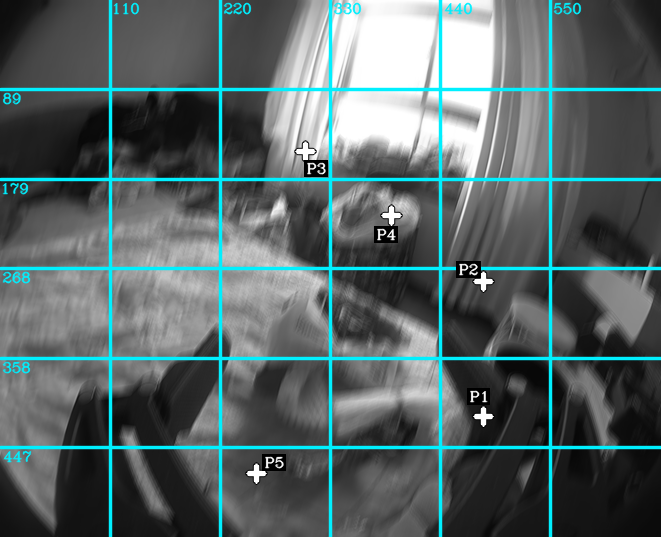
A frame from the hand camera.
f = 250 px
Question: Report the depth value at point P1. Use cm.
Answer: 6.0

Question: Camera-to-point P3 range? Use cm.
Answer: 163.5

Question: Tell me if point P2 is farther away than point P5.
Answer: Yes.

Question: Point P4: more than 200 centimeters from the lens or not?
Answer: No.

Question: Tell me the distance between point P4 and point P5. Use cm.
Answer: 113.2

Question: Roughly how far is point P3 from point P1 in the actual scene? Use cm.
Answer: 178.9

